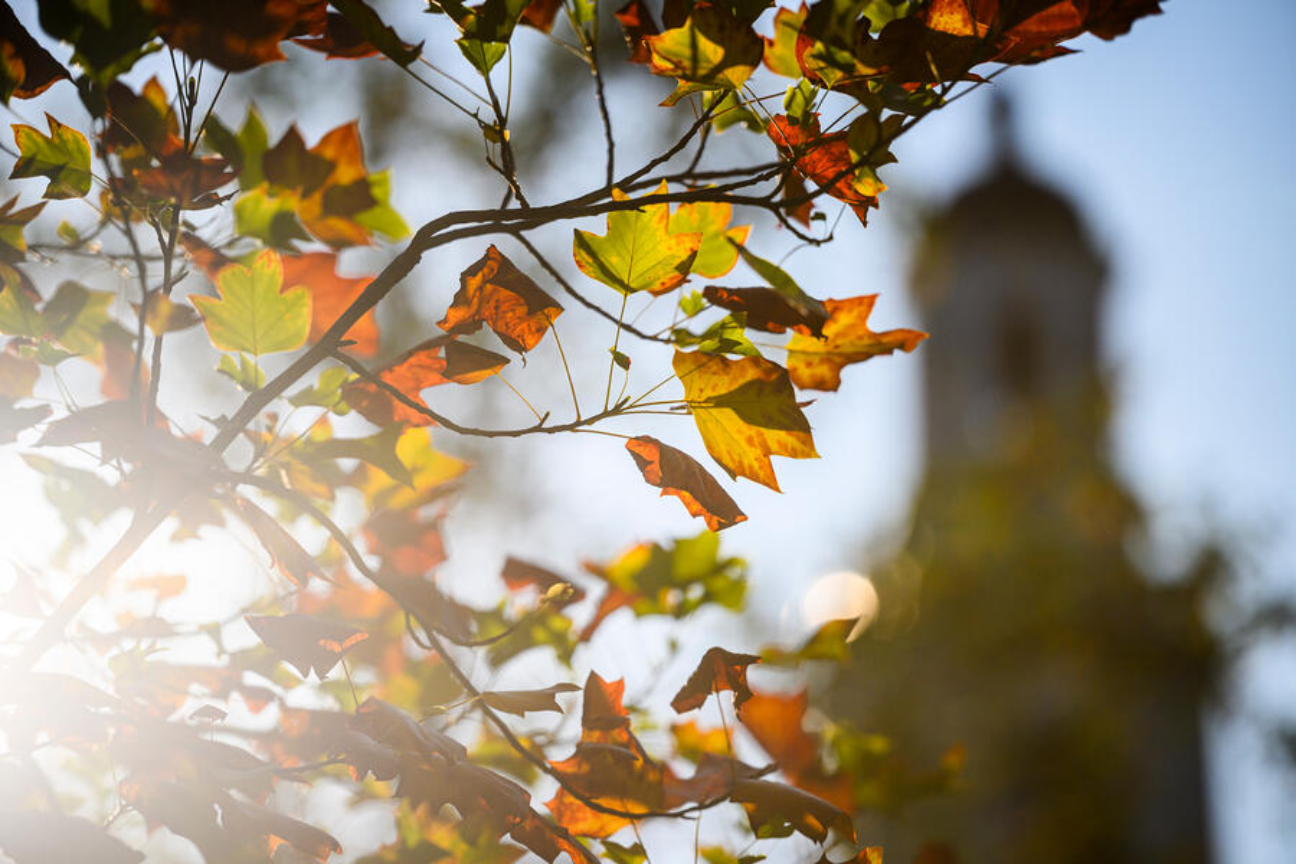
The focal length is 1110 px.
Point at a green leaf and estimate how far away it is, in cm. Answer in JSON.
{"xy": [637, 249], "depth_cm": 82.3}
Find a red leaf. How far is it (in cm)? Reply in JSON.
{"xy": [306, 640], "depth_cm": 79.4}
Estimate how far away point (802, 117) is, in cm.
86.6
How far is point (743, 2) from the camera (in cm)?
77.2
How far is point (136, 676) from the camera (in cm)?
97.6
